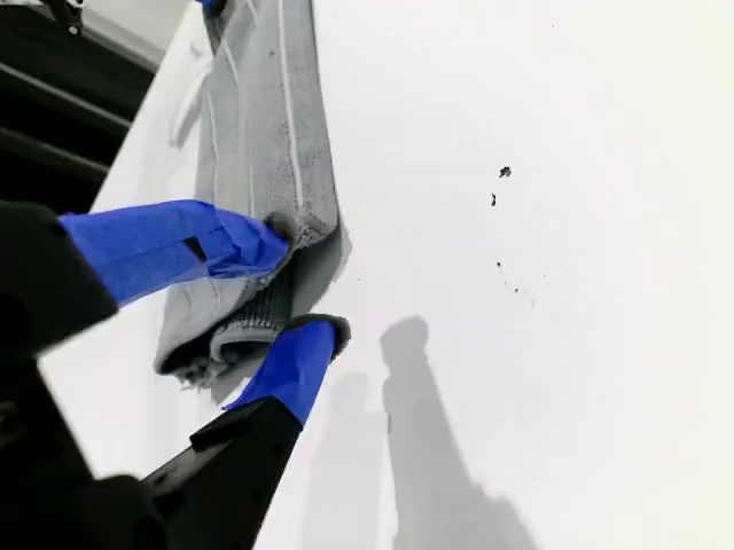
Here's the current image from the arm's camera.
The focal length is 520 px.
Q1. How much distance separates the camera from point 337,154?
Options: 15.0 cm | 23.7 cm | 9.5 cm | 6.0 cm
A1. 23.7 cm

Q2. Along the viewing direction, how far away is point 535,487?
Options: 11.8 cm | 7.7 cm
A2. 11.8 cm

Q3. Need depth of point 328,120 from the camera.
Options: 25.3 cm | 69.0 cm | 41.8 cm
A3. 25.3 cm

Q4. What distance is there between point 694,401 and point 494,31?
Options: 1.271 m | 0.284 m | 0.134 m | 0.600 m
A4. 0.134 m

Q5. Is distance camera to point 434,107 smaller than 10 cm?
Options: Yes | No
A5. No

